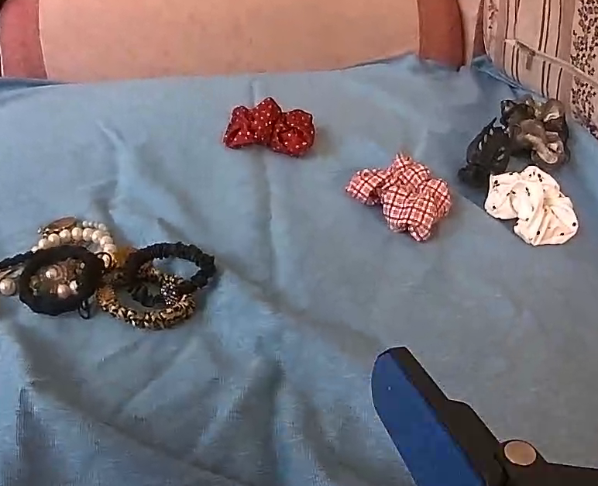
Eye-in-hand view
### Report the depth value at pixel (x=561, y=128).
48.0 centimeters.

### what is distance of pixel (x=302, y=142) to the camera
45.3 centimeters.

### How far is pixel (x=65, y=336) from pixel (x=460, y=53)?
79.1 centimeters.

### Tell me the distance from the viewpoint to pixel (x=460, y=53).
78.3 centimeters.

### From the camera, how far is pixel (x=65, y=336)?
25.7 centimeters.

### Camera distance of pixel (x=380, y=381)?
11.4 centimeters.

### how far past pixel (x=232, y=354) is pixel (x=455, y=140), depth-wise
24.6 centimeters.

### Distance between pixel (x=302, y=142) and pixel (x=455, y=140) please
18.5 centimeters.

